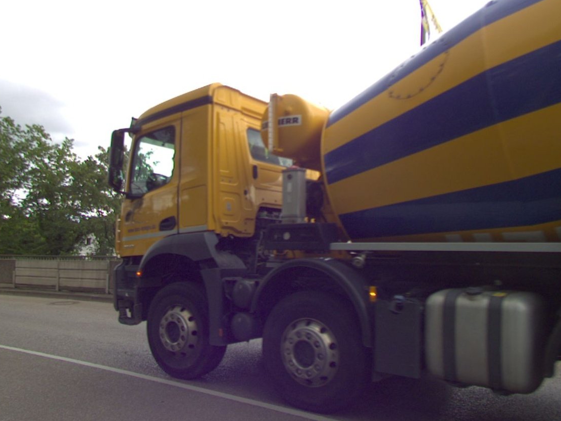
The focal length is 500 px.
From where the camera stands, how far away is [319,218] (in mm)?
5251

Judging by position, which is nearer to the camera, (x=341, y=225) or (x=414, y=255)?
(x=414, y=255)

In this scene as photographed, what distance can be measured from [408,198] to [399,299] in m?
1.07

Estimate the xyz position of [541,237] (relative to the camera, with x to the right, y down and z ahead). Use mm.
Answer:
(1774, 184, 3565)

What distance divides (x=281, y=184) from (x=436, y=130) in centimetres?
144

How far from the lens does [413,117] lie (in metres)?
4.40

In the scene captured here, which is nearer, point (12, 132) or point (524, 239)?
point (524, 239)

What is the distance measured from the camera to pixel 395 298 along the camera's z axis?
13.1 feet

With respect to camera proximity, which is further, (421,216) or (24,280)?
(24,280)

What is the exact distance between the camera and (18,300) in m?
13.3

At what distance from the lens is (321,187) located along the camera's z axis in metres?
5.26

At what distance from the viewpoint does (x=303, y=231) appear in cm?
507

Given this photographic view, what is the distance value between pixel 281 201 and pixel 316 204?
512mm

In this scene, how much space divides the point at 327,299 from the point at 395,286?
24.6 inches

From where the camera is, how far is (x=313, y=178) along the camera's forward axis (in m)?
5.17

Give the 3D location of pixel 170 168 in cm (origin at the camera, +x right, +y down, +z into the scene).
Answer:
(-118, -44, 537)

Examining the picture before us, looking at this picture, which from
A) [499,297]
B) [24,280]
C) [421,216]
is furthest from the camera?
[24,280]

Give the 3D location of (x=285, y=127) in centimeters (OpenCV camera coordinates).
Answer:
(4, -77, 488)

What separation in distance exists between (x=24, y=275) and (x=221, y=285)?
12.1 m

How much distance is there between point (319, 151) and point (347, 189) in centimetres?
64

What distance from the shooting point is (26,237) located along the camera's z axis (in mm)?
24755

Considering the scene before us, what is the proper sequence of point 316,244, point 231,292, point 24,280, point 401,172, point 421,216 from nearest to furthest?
point 401,172
point 421,216
point 316,244
point 231,292
point 24,280

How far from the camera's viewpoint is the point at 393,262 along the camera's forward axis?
15.8 ft
